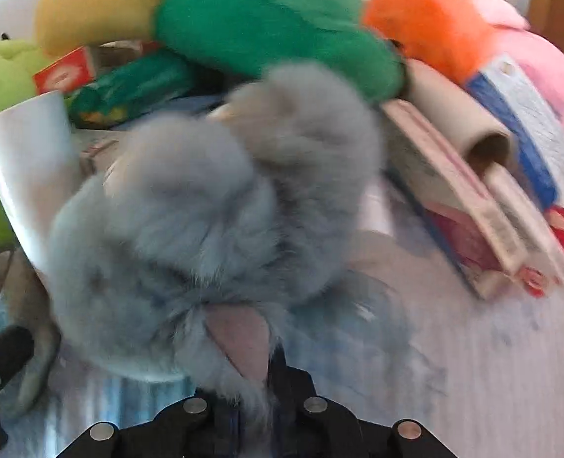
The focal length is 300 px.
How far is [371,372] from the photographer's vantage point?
0.115 meters

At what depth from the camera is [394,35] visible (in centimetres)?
18.1

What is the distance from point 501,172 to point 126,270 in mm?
166

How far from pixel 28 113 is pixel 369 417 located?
191 millimetres

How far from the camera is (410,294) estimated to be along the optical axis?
133 millimetres

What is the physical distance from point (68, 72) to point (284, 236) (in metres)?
0.155

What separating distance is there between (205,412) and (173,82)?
0.180 metres

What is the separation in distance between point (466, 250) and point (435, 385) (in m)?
0.066

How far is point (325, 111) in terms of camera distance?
9.2 centimetres

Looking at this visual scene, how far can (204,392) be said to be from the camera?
0.261 ft

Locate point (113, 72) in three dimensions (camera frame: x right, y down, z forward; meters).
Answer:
(-0.093, -0.094, 0.138)

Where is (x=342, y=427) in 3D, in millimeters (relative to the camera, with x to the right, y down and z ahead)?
(16, 49, 64)

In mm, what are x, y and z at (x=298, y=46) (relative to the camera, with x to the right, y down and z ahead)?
(9, -81, 116)

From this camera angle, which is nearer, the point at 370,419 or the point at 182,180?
the point at 182,180

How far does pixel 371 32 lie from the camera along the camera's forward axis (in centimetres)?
11.6

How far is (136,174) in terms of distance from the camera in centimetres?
7.4

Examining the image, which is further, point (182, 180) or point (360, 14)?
point (360, 14)

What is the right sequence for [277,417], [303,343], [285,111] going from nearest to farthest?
1. [277,417]
2. [285,111]
3. [303,343]

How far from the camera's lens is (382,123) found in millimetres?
152

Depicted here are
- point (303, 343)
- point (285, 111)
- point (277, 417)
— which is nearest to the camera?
point (277, 417)

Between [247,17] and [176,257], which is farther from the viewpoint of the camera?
[247,17]

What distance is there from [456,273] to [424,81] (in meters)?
0.117

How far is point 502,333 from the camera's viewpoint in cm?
11.7
